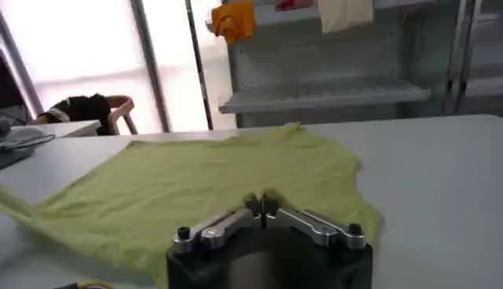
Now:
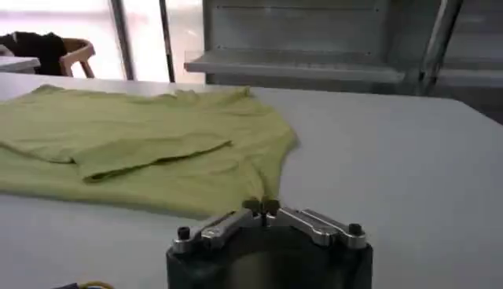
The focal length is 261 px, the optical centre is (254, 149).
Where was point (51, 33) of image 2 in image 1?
[96, 94]
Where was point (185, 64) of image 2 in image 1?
[221, 107]
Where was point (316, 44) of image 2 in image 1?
[336, 72]
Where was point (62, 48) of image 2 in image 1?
[107, 106]
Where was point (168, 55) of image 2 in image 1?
[205, 99]
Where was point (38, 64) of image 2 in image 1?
[100, 126]
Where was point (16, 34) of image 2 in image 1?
[70, 99]
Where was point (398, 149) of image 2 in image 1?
[448, 170]
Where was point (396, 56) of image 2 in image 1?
[418, 73]
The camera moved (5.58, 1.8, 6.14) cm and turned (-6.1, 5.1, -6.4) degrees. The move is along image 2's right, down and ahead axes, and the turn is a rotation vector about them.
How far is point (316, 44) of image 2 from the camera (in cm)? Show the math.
In image 1: (336, 72)
Lens distortion: small
With the camera's turn undone = (336, 72) rotated by (6.1, -5.1, 6.4) degrees = (323, 52)
Shift in y = 52 − 44 = 8 px, too small to triangulate
Depth by eye ≈ 132.4 cm
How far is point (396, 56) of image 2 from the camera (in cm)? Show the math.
In image 1: (418, 73)
Lens distortion: small
With the camera's turn undone = (418, 73) rotated by (6.1, -5.1, 6.4) degrees = (401, 64)
Shift in y = 64 − 56 = 8 px, too small to triangulate
Depth by eye ≈ 125.9 cm
